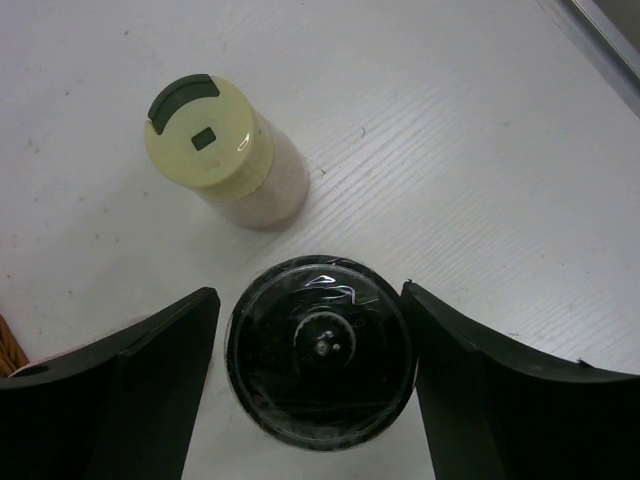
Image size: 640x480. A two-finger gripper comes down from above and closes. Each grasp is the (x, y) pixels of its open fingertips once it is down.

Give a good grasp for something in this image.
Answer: [[226, 234], [229, 72]]

